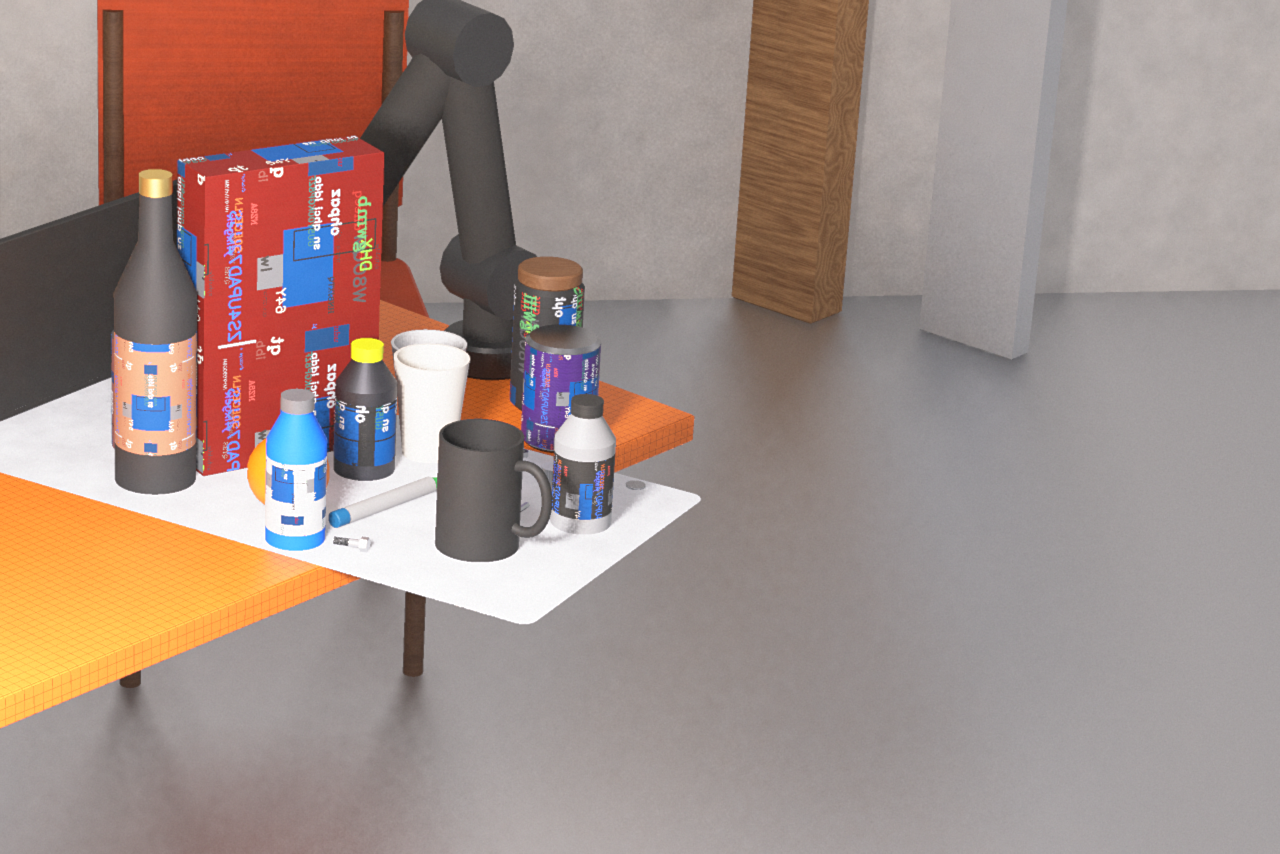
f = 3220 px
Prompt: How far is the bottle @ (155, 354) away from the cup @ (428, 395)? Round it.
Response: 0.3m.

Prompt: Can you estimate how far the spot at pixel (443, 314) is from the marker @ (382, 501)? Round it.
Response: 2.7m.

Prompt: depth from camera for the cup @ (428, 395)
Round it.
Response: 3.1m.

Prompt: Find which of the bottle @ (155, 354) and the spot at pixel (1253, 703) lies farther from the camera.
Response: The spot at pixel (1253, 703).

Prompt: which one is more distant the spot at pixel (550, 250) or the marker @ (382, 501)
Response: The spot at pixel (550, 250).

Prompt: depth from camera for the spot at pixel (502, 500)
Round it.
Response: 2.9m.

Prompt: What's the depth to the spot at pixel (443, 314)? Round it.
Response: 5.7m.

